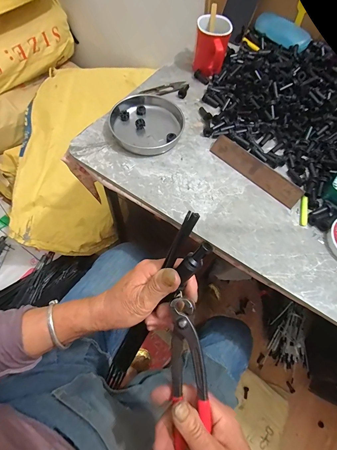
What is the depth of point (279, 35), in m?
0.590
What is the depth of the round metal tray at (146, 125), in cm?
48.0
